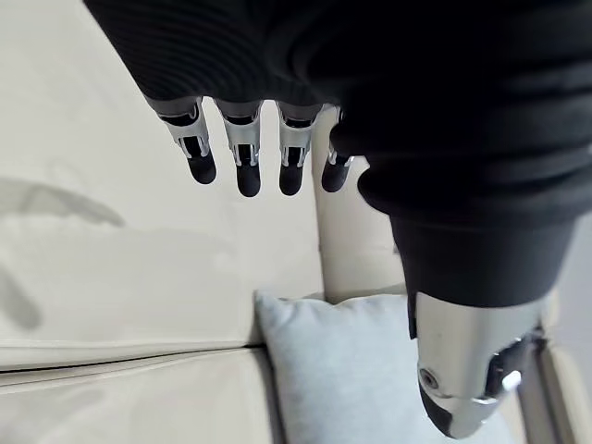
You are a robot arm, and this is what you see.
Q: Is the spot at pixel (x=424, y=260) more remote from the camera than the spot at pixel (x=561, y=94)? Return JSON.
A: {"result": true}
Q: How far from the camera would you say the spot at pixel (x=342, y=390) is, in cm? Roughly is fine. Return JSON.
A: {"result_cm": 37}
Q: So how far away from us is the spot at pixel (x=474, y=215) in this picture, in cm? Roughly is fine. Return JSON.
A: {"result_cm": 5}
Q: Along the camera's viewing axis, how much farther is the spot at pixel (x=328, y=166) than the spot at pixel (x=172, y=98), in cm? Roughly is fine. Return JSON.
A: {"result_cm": 7}
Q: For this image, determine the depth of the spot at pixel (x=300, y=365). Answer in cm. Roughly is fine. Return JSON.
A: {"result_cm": 38}
